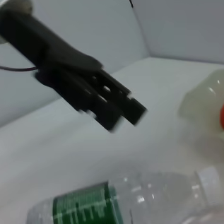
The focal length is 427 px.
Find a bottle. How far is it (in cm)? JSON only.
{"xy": [133, 199], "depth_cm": 37.6}
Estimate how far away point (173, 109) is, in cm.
65.6
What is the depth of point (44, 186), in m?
0.567
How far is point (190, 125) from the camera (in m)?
0.583
